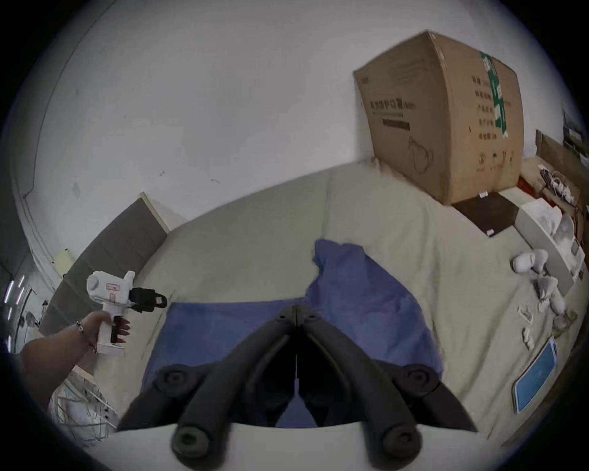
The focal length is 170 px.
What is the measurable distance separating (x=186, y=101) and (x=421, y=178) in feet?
3.93

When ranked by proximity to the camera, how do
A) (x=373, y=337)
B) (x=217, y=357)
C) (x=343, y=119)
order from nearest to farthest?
(x=373, y=337), (x=217, y=357), (x=343, y=119)

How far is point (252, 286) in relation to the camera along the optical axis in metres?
0.41

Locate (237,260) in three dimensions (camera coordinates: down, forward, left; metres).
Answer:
(0.077, 0.519, 0.175)

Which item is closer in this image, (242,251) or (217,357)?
(217,357)

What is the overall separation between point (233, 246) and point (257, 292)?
0.25 m

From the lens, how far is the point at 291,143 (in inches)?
33.69

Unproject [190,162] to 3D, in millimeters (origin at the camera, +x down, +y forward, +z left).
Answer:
(-449, 880, 637)

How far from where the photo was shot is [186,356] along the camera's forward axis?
28.9cm

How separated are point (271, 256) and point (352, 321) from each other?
0.29 meters

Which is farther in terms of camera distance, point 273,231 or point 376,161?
point 376,161

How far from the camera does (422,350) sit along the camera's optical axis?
177 millimetres

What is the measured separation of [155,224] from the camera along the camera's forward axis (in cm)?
102.1

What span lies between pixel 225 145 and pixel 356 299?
3.181ft

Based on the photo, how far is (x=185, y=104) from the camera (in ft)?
2.18

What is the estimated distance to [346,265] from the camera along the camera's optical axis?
0.35 m

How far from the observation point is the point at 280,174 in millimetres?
959

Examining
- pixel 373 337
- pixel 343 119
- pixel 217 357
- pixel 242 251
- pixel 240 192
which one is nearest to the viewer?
pixel 373 337

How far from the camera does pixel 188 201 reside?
1038 mm

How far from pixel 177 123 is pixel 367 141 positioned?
1106mm

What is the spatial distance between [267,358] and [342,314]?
0.25m

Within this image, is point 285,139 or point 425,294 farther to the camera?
point 285,139

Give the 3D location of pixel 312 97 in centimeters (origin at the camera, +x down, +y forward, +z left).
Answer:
(-70.5, 70.1, -9.3)
